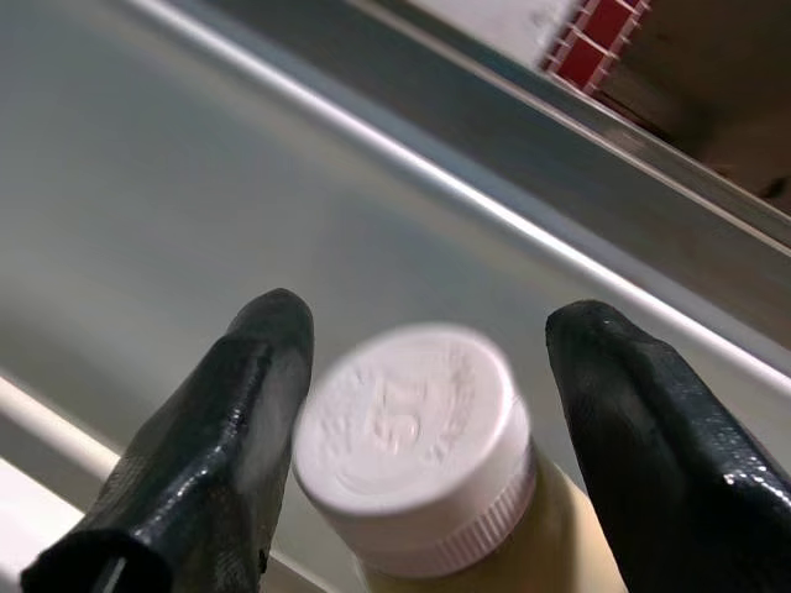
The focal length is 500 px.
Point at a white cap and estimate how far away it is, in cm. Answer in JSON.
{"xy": [413, 460], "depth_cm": 7.3}
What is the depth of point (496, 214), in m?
0.142
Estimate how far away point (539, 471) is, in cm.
8.3
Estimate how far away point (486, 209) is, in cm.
14.2
